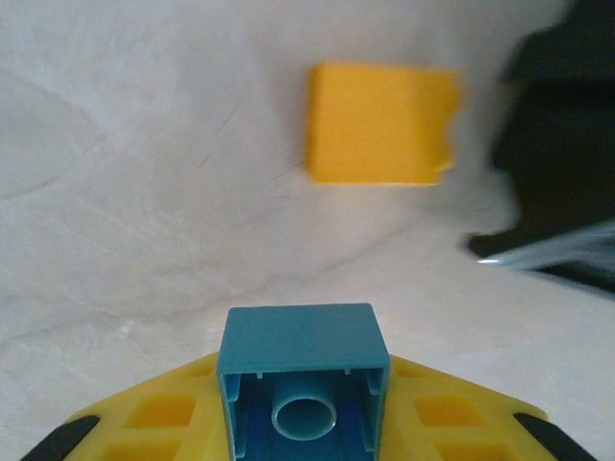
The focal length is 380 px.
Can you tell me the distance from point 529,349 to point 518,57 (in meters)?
0.12

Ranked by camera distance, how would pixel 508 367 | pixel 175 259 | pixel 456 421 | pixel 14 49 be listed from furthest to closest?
pixel 508 367 → pixel 175 259 → pixel 14 49 → pixel 456 421

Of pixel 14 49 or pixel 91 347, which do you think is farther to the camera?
pixel 91 347

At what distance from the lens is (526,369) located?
16.8 centimetres

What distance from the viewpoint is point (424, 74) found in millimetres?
100

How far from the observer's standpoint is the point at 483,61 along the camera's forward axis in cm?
11.6

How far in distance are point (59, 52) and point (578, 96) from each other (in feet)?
0.44

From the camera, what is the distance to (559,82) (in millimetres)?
96

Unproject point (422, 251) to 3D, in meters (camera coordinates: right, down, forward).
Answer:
(0.044, 0.007, 0.137)

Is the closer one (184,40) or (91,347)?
(184,40)

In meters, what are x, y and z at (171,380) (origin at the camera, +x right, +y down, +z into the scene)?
(-0.026, 0.030, 0.075)

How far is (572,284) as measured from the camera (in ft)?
0.36

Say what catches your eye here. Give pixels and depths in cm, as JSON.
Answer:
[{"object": "blue brick", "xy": [306, 383], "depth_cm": 7.9}]

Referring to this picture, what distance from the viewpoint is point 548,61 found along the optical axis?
0.10 m

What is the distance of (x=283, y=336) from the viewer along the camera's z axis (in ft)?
0.25

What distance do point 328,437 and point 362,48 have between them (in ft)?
0.34

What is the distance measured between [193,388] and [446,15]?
0.12 metres

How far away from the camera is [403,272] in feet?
0.45
